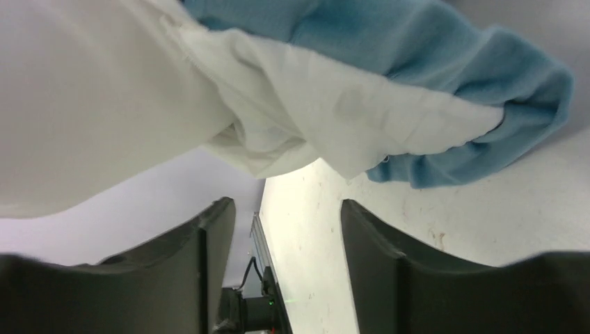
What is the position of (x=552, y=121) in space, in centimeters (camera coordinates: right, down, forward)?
(13.3, -2.3, 15.3)

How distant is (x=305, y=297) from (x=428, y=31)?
0.452m

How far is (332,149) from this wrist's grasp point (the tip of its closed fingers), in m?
0.041

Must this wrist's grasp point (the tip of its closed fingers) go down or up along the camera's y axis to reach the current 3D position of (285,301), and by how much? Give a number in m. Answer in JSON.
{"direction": "down", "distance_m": 0.239}

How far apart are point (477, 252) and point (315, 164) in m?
0.300

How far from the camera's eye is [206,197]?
79.1 centimetres

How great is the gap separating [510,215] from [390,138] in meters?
0.101

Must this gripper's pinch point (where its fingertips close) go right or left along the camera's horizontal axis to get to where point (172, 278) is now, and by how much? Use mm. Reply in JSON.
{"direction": "left", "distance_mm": 26}

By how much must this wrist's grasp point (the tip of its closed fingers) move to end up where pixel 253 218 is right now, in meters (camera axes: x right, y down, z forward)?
(-0.108, 0.128, 0.711)

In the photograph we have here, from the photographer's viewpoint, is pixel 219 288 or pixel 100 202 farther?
pixel 100 202

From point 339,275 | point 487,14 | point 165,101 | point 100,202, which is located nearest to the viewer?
point 165,101

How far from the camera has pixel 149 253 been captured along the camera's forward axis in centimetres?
8.0

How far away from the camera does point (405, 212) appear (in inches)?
11.12

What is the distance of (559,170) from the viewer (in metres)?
0.167

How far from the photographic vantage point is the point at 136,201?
745 mm

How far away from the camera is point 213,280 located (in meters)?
0.110

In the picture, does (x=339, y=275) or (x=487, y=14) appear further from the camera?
(x=339, y=275)

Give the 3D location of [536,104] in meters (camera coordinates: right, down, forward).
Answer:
(0.125, -0.032, 0.152)

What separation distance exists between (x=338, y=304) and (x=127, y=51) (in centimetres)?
36.4

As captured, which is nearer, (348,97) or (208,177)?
(348,97)

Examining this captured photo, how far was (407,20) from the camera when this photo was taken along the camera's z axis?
124mm

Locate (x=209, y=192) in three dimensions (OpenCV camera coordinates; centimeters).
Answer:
(-21.6, 6.7, 78.6)

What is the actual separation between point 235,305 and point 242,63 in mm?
538

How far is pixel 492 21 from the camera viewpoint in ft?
0.694

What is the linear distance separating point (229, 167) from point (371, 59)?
66.1cm

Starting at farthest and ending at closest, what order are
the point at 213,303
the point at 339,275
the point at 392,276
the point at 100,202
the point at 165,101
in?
1. the point at 100,202
2. the point at 339,275
3. the point at 165,101
4. the point at 213,303
5. the point at 392,276

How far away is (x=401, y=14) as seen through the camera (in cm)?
12.4
